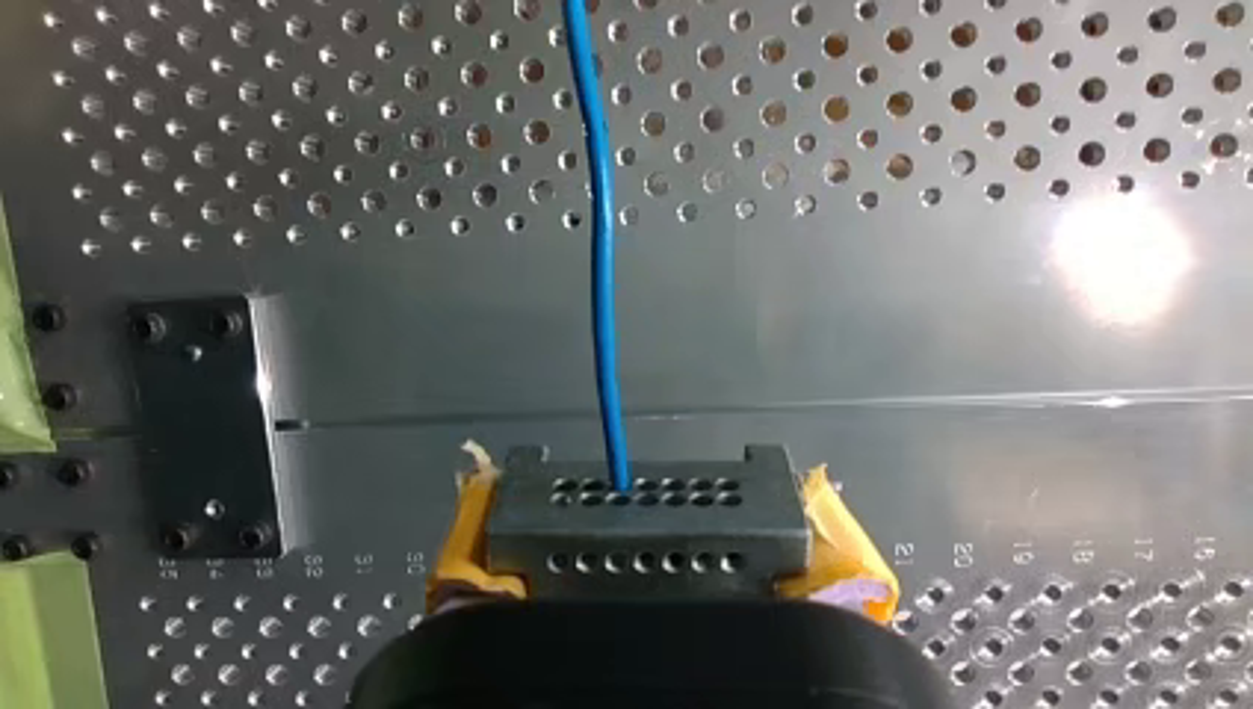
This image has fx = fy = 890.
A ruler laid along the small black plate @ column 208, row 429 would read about 0.097 metres.
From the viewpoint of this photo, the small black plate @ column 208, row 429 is 0.332 metres away.
